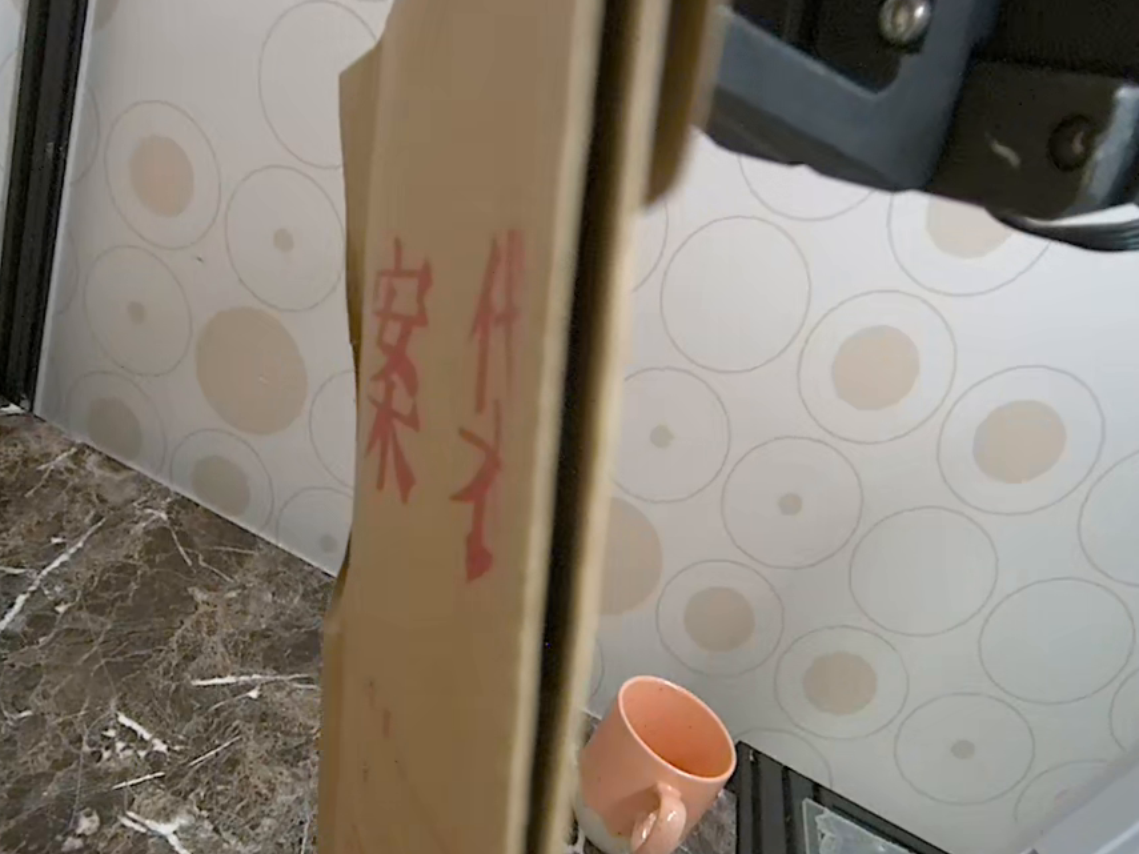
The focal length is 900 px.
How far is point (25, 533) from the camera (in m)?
0.650
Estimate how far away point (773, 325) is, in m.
0.652
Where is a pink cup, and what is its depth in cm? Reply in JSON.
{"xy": [632, 766], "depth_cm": 58.3}
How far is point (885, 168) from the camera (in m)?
0.152
